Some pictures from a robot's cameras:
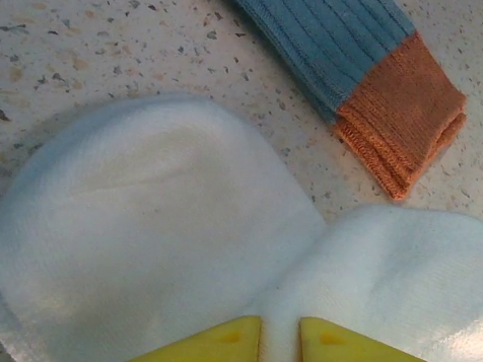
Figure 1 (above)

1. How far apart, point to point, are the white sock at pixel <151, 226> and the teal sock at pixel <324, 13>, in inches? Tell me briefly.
Just about 4.3 inches.
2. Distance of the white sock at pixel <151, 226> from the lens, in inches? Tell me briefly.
4.1 inches or so.
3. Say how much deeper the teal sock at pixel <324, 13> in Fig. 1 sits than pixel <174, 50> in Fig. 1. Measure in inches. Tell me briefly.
Around 0.9 inches, I think.
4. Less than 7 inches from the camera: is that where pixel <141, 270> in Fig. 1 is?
Yes
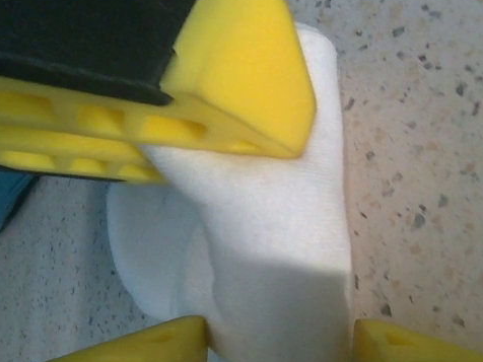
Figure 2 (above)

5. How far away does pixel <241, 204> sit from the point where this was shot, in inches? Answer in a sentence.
It's roughly 3.4 inches from the lens.
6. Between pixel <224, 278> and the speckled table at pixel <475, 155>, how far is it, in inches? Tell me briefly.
About 2.5 inches, straight-line.
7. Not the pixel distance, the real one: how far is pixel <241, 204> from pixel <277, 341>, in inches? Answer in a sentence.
The distance is about 1.3 inches.
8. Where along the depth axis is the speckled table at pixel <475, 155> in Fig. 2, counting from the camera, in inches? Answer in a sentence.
I'd say 3.4 inches.
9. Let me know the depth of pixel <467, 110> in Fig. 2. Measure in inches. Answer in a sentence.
The depth is 3.5 inches.
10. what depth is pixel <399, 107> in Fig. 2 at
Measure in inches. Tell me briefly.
Close to 4.0 inches.
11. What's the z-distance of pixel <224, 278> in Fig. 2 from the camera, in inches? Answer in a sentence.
It's roughly 3.7 inches from the lens.
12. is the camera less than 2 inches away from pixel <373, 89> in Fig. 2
No
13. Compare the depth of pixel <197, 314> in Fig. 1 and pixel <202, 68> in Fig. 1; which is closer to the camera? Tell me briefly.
Pixel <197, 314> in Fig. 1, by the look of it.
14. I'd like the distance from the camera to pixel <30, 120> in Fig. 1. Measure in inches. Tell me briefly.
4.1 inches, roughly.
